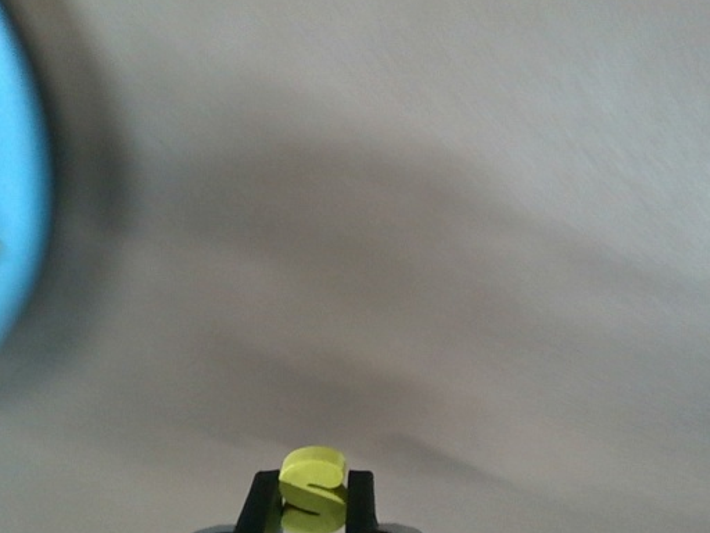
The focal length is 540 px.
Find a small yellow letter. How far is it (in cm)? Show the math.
Position in the image: (314, 483)
Endpoints: (279, 490), (345, 490)
Size in pixels = 345 - 279 = 66 px
Actual size ≈ 1.8 cm
Depth = focal length × actual size / size in pixels = 540 × 1.8 / 66 = 14.7 cm
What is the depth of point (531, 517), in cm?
19.4
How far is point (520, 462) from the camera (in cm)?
18.9
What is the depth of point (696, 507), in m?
0.184
